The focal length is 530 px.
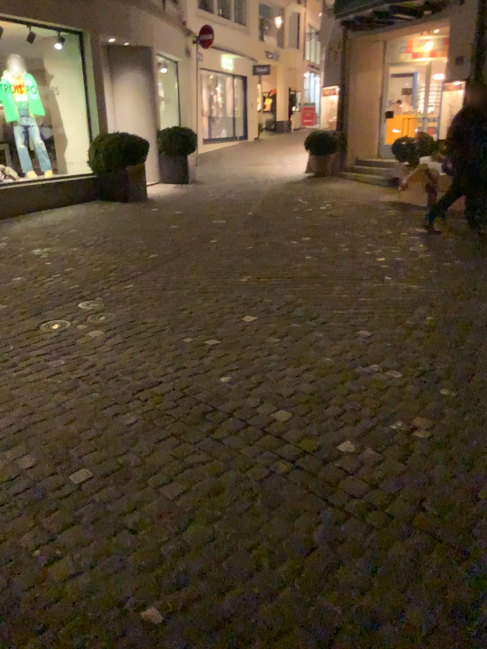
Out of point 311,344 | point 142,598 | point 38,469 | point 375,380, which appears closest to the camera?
point 142,598

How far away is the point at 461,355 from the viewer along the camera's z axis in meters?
3.28

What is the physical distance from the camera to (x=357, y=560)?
1.75 m

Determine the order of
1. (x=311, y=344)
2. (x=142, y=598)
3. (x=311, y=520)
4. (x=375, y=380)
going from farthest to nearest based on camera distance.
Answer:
(x=311, y=344) > (x=375, y=380) > (x=311, y=520) > (x=142, y=598)

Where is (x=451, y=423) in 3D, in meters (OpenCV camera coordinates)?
(0.99, 0.50, 2.55)

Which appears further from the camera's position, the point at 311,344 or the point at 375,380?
the point at 311,344

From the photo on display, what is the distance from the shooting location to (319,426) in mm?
2523

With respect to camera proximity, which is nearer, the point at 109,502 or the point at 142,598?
the point at 142,598

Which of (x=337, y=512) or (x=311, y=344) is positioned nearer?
(x=337, y=512)

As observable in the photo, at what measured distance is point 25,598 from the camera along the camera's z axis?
1.61 meters

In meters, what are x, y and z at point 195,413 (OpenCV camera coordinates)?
(-0.23, 0.47, 2.64)

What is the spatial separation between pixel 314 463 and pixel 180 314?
6.64 ft

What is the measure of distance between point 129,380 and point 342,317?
1691 mm

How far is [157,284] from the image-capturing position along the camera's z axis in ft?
15.6

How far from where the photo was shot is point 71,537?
1843 millimetres

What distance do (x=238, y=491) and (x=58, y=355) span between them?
1754 mm

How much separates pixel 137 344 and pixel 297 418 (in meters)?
1.33

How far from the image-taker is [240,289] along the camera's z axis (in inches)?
180

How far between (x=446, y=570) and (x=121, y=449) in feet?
4.49

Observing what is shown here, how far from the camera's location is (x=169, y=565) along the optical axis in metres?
1.73

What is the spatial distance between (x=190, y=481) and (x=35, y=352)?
1.72m

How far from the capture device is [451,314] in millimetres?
3951

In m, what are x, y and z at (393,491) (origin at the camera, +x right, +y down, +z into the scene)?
(0.58, 0.68, 2.08)
